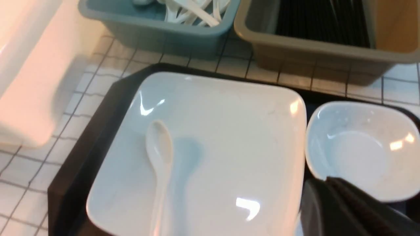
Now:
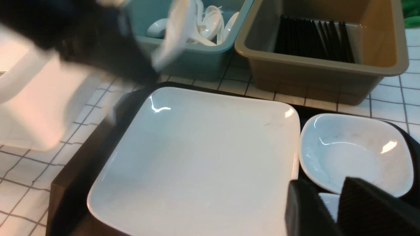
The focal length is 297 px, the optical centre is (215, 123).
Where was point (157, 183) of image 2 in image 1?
[156, 183]
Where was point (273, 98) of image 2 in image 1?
[277, 79]
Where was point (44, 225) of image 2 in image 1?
[46, 229]
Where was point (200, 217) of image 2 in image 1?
[203, 219]
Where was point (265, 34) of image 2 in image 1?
[267, 2]
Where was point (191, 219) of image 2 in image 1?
[193, 221]
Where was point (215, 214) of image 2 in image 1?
[218, 216]
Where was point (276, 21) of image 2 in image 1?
out of view
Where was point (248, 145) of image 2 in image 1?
[251, 137]
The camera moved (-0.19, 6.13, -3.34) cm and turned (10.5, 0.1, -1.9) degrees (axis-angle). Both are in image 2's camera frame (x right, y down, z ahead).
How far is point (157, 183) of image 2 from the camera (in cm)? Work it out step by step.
In image 1: (156, 183)
Lens distortion: small
Corrected for the turn = (156, 183) rotated by (-10.5, -0.1, 1.9) degrees = (149, 240)
Parallax in y = 240 - 183 = 57 px
Pixels from centre = 240 - 123 = 117 px
Depth = (focal length × move down - pixels from centre × move ahead) / parallax = (297 × 6.13 - 117 × (-3.34)) / 57 = (1820.61 - (-390.78)) / 57 = 2211.39 / 57 = 38.8 cm
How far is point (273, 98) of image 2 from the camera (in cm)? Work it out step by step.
In image 1: (277, 79)
Lens distortion: small
Corrected for the turn = (277, 79) rotated by (-10.5, -0.1, 1.9) degrees = (276, 136)
Parallax in y = 136 - 98 = 38 px
Pixels from centre = 136 - 123 = 13 px
Depth = (focal length × move down - pixels from centre × move ahead) / parallax = (297 × 6.13 - 13 × (-3.34)) / 38 = (1820.61 - (-43.42)) / 38 = 1864.03 / 38 = 49.1 cm
